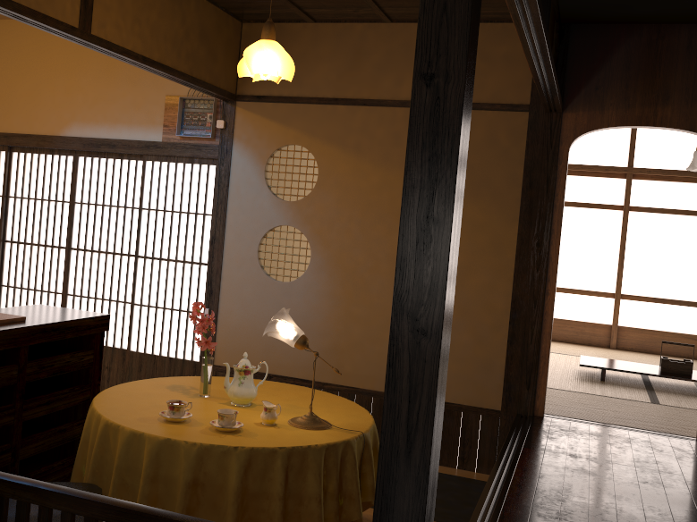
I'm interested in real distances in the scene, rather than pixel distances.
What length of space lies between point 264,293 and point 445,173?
174 inches

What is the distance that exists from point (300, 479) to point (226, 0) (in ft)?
11.4

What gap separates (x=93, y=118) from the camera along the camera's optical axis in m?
6.28

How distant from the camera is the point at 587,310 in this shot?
13.2m

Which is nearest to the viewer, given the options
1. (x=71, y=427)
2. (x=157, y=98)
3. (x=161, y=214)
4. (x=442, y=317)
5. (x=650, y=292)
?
(x=442, y=317)

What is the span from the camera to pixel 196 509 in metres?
3.10

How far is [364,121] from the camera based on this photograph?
5626mm

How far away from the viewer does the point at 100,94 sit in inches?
246

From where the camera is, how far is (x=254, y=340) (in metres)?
5.91

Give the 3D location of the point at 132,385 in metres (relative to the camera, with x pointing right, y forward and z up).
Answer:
(-1.08, 3.95, -0.63)

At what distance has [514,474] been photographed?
157 inches

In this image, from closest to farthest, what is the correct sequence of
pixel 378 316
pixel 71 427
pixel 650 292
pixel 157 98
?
1. pixel 71 427
2. pixel 378 316
3. pixel 157 98
4. pixel 650 292

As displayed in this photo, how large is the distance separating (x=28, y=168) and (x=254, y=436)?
6727 mm

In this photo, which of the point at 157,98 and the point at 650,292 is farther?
the point at 650,292

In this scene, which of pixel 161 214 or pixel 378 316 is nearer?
pixel 378 316

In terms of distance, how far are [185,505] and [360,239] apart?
9.56ft

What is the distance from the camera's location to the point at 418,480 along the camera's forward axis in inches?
62.3

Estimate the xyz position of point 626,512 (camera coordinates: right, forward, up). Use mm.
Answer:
(1220, 3585, -1105)

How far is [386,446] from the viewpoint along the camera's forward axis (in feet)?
5.25

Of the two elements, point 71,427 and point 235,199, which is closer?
point 71,427

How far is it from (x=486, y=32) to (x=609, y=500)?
123 inches

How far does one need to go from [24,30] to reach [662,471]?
5729 mm

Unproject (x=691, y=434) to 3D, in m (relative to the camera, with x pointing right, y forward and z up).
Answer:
(2.19, 5.24, -1.11)
